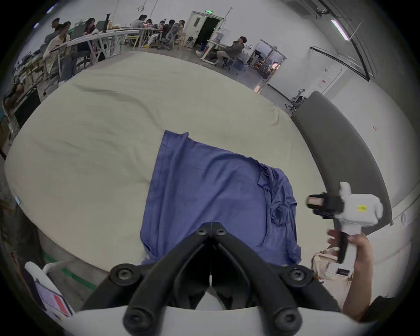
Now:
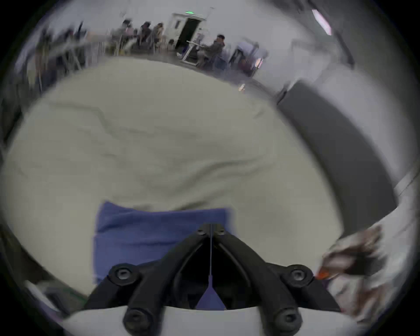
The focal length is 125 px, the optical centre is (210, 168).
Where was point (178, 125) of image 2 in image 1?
[212, 121]
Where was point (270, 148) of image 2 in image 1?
[284, 152]
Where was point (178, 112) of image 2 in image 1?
[211, 110]
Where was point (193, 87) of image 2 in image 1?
[220, 86]
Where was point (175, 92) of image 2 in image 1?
[205, 89]
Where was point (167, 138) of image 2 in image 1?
[205, 132]
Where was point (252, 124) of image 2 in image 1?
[270, 129]
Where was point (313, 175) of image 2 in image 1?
[317, 181]
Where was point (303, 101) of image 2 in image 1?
[316, 112]
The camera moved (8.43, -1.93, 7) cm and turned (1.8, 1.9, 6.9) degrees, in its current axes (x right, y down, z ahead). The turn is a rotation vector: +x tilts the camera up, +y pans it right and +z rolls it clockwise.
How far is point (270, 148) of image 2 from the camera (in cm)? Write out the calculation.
Match in image 1: (284, 152)
Lens distortion: too large to triangulate
Depth by eye ≈ 53.4 cm
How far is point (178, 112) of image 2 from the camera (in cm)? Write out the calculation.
Match in image 1: (211, 110)
Lens distortion: too large to triangulate
Depth by eye ≈ 45.6 cm
